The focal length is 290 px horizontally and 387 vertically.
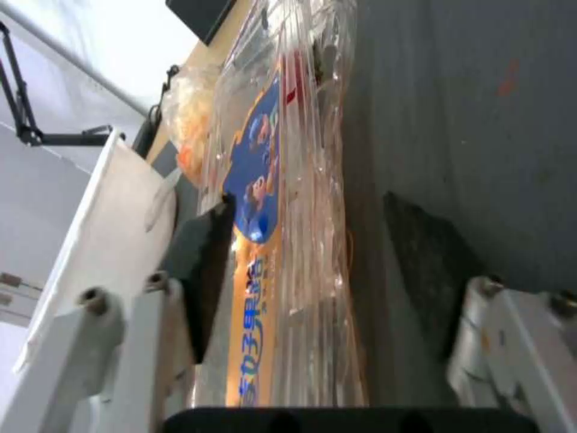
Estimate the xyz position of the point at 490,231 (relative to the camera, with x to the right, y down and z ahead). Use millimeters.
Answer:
(80, 4, 116)

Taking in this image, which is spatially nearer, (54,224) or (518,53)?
(518,53)

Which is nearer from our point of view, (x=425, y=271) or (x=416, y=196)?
(x=425, y=271)

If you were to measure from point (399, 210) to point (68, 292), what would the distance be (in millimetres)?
288

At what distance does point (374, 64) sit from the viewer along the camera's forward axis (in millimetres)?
201

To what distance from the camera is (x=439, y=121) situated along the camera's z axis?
0.491ft

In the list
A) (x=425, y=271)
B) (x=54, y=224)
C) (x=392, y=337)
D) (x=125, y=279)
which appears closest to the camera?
(x=425, y=271)

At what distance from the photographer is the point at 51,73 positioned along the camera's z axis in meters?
0.826

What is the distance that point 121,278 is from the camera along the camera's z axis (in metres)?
0.298

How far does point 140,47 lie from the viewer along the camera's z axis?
774 mm

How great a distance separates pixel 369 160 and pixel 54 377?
0.517ft

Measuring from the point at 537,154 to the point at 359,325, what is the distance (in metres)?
0.089

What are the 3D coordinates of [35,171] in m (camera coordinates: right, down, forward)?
(-0.869, -0.115, 1.004)

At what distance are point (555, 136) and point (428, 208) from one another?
0.048 m

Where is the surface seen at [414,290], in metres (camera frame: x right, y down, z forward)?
(0.045, 0.020, 0.105)

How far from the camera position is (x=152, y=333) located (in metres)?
0.068

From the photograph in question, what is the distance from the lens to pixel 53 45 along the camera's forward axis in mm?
798

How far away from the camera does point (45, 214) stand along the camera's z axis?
0.974 meters

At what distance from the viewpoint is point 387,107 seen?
17.9 cm

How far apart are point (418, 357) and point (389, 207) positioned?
0.156 ft

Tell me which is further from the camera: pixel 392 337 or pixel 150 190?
pixel 150 190

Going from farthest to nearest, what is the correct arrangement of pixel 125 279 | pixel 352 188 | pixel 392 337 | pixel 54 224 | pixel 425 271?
1. pixel 54 224
2. pixel 125 279
3. pixel 352 188
4. pixel 392 337
5. pixel 425 271

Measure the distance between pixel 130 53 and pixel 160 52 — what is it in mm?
89
